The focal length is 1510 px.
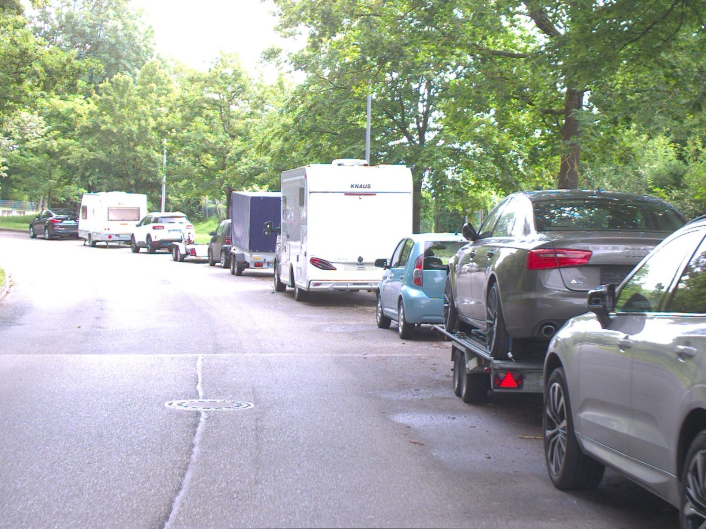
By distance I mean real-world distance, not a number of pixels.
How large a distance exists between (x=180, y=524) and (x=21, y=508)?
0.93m

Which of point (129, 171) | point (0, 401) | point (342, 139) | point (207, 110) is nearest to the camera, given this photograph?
point (0, 401)

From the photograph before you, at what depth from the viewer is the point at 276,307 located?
1151 inches

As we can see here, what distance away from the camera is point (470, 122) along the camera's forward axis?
3512 centimetres

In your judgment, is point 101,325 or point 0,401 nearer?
point 0,401

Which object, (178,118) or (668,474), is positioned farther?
(178,118)

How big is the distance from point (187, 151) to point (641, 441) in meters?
61.0

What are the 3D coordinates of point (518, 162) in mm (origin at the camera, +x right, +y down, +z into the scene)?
(4598, -2820, 41938)

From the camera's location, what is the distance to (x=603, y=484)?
8.74 meters

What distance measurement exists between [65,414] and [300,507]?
4169 millimetres

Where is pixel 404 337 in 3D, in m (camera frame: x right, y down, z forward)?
(0.76, 1.06, 22.22)

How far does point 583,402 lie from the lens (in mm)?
8630

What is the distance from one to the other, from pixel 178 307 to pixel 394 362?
11.9m

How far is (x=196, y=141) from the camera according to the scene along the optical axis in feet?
218

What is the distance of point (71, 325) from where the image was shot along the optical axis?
23707mm

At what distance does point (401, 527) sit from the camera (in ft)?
26.2

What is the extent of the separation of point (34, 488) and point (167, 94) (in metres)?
70.4

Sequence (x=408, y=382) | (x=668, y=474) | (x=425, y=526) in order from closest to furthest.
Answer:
(x=668, y=474) → (x=425, y=526) → (x=408, y=382)

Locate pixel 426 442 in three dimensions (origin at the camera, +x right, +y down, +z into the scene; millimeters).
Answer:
(539, 1309, 11173)

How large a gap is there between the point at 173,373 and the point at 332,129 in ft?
94.5

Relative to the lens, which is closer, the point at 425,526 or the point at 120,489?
the point at 425,526

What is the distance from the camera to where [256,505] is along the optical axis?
28.1ft

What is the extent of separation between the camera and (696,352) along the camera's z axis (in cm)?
672
